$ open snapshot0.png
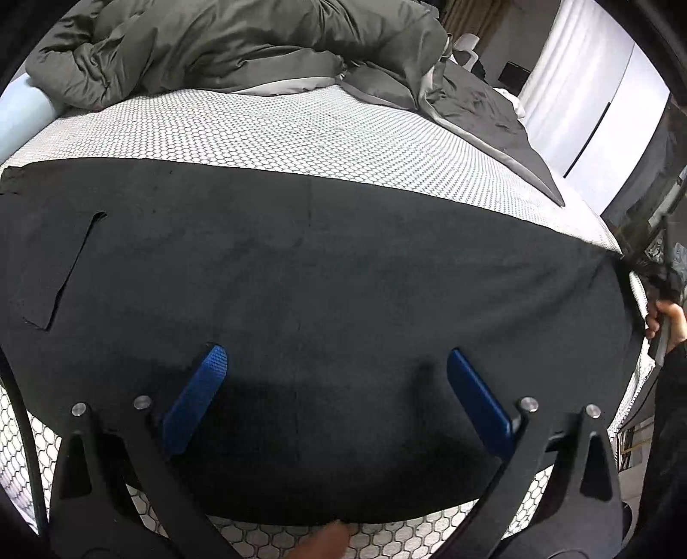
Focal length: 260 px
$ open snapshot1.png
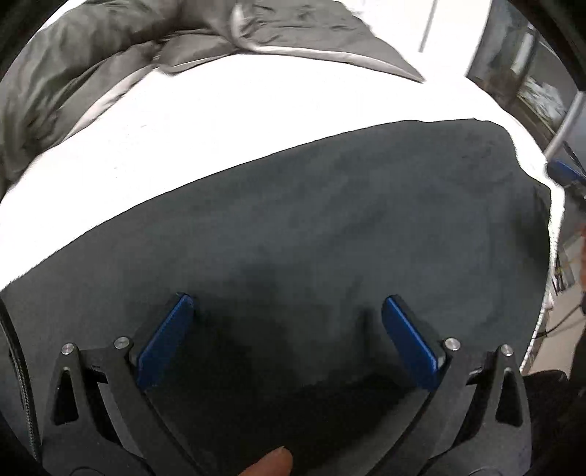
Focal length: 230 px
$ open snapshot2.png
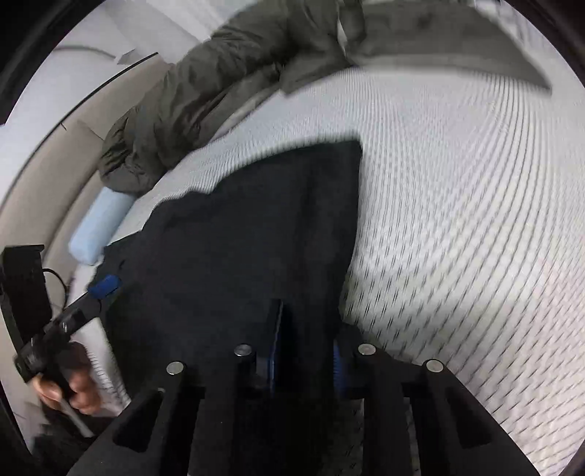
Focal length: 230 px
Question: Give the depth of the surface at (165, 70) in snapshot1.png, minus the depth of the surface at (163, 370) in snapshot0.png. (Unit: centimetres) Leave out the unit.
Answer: 24.4

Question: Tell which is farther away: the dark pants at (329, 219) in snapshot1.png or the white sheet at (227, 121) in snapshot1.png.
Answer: white sheet

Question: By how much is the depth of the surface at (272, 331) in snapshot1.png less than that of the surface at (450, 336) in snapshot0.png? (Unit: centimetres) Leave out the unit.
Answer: 4.3

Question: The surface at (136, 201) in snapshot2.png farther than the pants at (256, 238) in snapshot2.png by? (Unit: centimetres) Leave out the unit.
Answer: 51.3

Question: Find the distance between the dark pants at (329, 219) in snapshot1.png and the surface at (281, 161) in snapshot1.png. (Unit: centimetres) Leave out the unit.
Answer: 6.7

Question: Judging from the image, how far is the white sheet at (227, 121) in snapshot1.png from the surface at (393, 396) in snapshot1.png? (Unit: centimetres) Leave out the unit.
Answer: 31.1

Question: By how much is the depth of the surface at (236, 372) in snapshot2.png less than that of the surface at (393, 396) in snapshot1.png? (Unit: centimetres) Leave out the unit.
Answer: 3.4

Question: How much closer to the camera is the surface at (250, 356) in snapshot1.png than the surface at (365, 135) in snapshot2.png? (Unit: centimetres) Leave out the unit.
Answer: 12.1

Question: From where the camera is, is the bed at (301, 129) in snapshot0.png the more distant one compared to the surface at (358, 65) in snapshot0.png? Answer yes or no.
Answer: No.

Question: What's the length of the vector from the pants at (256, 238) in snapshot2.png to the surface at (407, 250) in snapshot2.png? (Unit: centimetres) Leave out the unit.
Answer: 11.3

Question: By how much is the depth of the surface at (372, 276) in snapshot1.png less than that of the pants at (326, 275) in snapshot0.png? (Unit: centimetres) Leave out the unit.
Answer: 2.4

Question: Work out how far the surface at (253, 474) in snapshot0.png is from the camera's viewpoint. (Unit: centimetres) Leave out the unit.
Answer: 8.7

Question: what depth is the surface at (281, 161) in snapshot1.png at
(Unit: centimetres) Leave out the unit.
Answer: 18.3

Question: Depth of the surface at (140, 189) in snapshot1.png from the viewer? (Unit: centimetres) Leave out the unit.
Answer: 18.0

